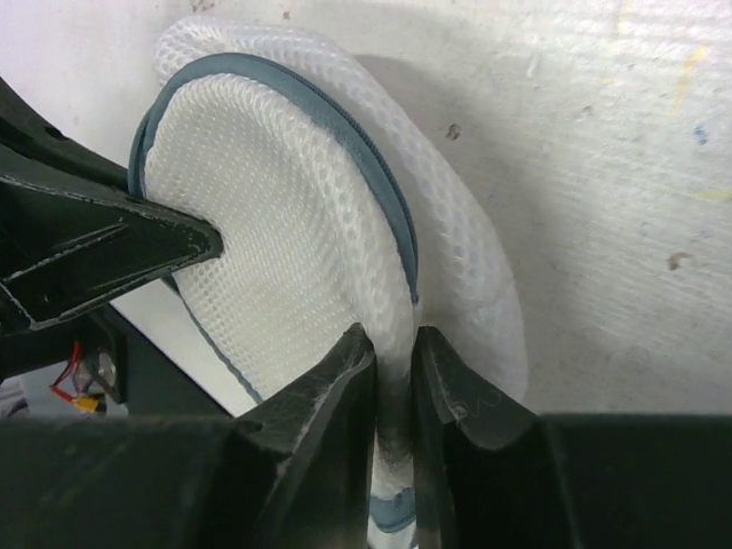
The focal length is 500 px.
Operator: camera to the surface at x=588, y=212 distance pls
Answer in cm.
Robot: Its depth is about 13.5 cm.
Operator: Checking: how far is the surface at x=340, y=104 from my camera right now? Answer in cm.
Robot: 13.5 cm from the camera.
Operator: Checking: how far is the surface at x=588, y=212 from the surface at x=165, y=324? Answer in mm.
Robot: approx 302 mm
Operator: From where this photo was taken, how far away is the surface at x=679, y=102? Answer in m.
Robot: 0.114 m or so.
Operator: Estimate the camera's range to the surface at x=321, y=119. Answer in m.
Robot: The surface at x=321, y=119 sits about 0.136 m away.
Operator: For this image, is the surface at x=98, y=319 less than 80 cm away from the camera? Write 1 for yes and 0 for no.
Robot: 1
